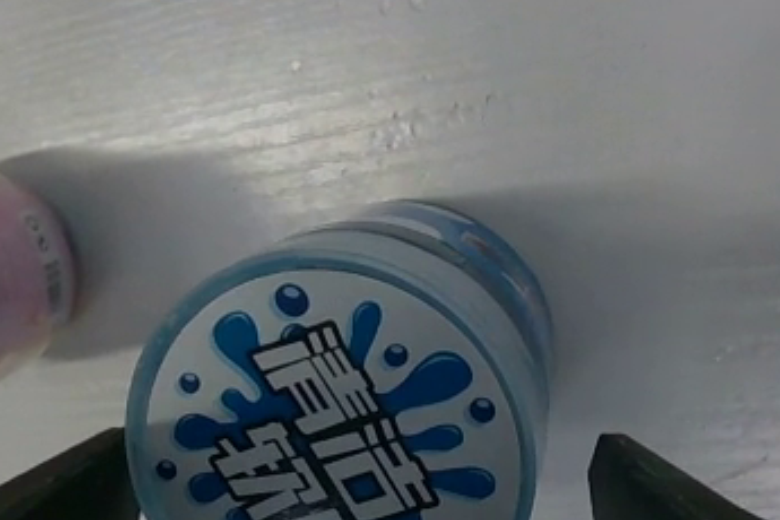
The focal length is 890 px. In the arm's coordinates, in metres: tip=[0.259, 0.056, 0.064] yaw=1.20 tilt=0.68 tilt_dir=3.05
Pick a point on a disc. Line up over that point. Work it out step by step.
Disc: at (328, 487)
Spot straight below the gripper: (363, 453)
Offset right in the picture ~ 0.000 m
Offset up in the picture ~ 0.002 m
Picture right, in the arm's axes = (cos(yaw), sin(yaw)) = (cos(1.20), sin(1.20)) = (0.362, 0.932)
Picture up, in the arm's axes = (-sin(yaw), cos(yaw)) = (-0.932, 0.362)
Move = offset right * picture right + offset up * picture up = 0.000 * (0.362, 0.932) + 0.002 * (-0.932, 0.362) = (-0.002, 0.001) m
Goal = tip + move = (0.259, 0.056) + (-0.002, 0.001) = (0.257, 0.057) m
Distance to move = sqrt((-0.002)**2 + 0.001**2) = 0.002 m
Lined up before the move (within 0.02 m)? 0.002 < 0.02, so yes
